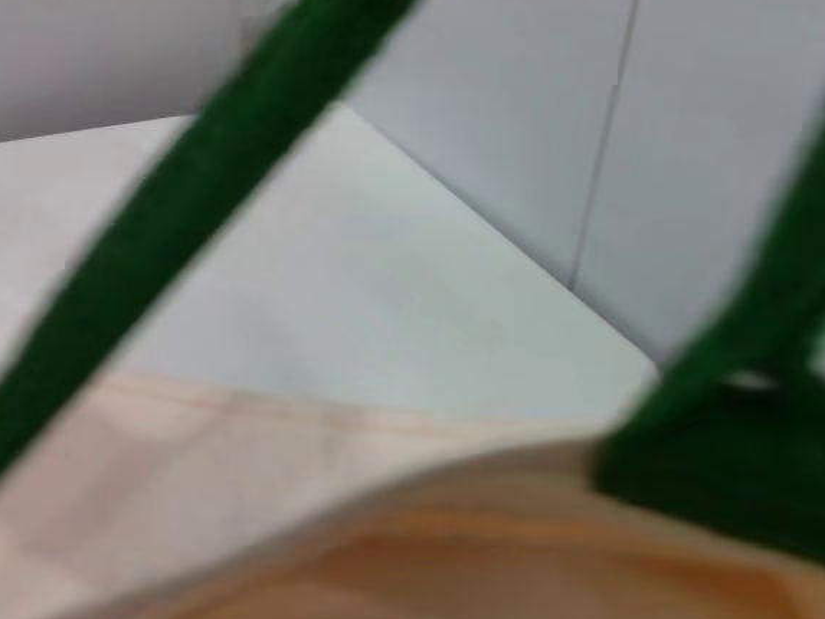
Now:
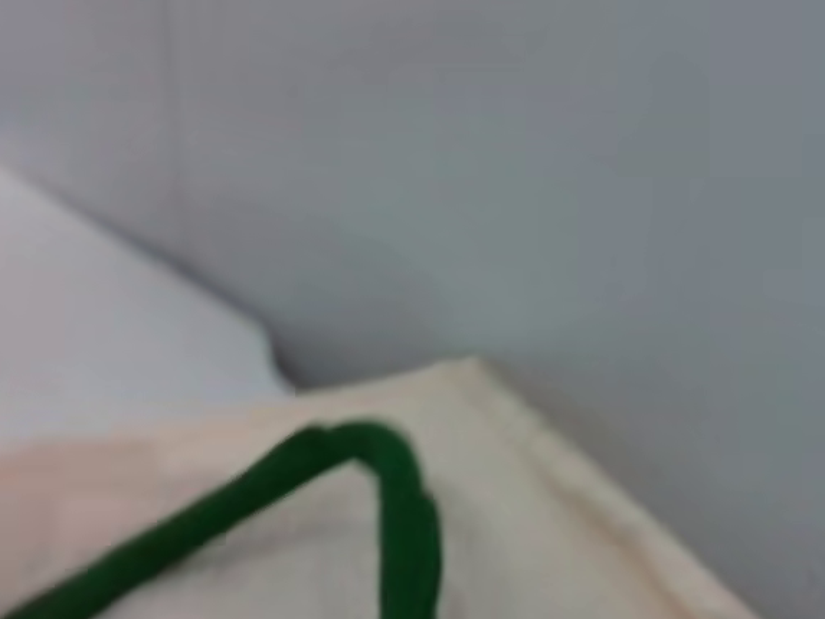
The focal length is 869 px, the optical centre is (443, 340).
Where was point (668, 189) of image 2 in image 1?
out of view
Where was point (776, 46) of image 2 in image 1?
out of view
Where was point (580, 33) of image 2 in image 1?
out of view
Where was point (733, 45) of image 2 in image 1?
out of view
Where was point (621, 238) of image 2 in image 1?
out of view
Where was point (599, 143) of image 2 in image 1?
out of view
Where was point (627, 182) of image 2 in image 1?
out of view
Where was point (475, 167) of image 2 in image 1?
out of view
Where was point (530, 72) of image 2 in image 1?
out of view
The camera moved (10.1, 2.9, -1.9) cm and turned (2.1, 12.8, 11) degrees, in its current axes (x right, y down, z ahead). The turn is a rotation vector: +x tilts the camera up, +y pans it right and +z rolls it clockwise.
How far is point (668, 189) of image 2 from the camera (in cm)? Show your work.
Same point in image 1: out of view, so can't triangulate
Depth ≈ 29.4 cm
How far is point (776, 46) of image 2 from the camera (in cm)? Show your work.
Same point in image 1: out of view, so can't triangulate
Depth ≈ 25.3 cm
